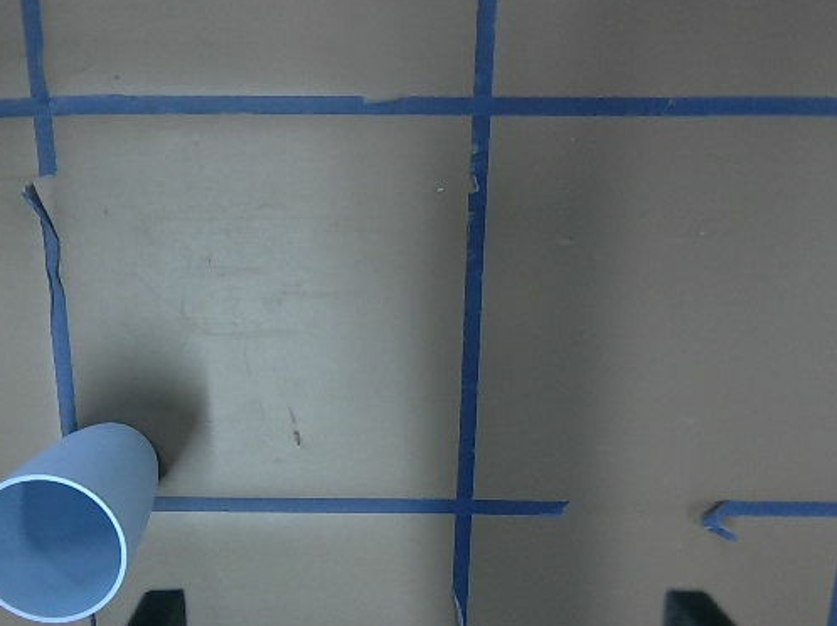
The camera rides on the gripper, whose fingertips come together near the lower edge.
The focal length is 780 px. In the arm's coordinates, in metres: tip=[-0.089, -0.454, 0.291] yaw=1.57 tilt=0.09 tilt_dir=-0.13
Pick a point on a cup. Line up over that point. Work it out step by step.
Cup: pixel (53, 537)
Going straight down, the gripper lands at: (388, 323)
Offset right in the image ≈ -0.190 m
Offset up in the image ≈ -0.109 m
Image right, in the arm's axes = (cos(yaw), sin(yaw)) = (cos(1.57), sin(1.57)) = (0.001, 1.000)
Image up, in the arm's axes = (-sin(yaw), cos(yaw)) = (-1.000, 0.001)
Move = offset right × image right + offset up × image up = -0.190 × (0.001, 1.000) + (-0.109) × (-1.000, 0.001) = (0.109, -0.190) m
Target = tip + move = (-0.089, -0.454) + (0.109, -0.190) = (0.020, -0.644) m
Length of the move = √(0.109² + (-0.190)²) = 0.219 m
Lined up before the move (within 0.02 m)? 0.219 ≥ 0.02, so no
